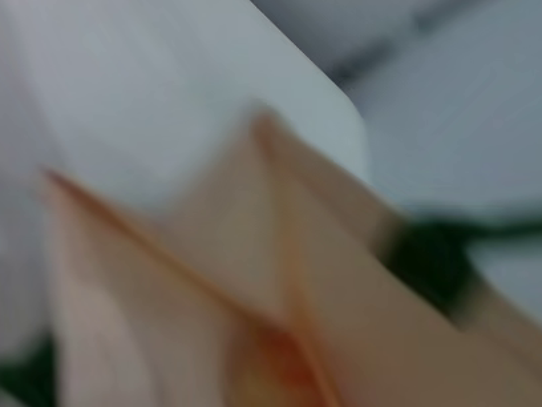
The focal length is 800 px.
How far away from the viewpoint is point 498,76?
632mm

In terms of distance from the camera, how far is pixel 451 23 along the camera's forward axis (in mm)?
689

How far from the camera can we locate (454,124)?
2.107 ft

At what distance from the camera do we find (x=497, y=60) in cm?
63.9

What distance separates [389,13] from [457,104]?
0.348 feet

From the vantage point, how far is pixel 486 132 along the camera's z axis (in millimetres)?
617

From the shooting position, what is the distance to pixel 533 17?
63.3 centimetres

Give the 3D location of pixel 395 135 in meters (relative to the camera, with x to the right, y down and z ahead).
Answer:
(0.105, -0.058, 0.684)

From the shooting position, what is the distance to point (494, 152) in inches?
23.83

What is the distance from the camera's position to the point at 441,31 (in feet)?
2.270

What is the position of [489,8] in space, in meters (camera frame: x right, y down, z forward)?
(0.177, -0.158, 0.666)

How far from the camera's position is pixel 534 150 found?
0.584 m

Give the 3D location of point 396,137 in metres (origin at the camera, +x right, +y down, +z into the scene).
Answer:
(0.106, -0.055, 0.682)
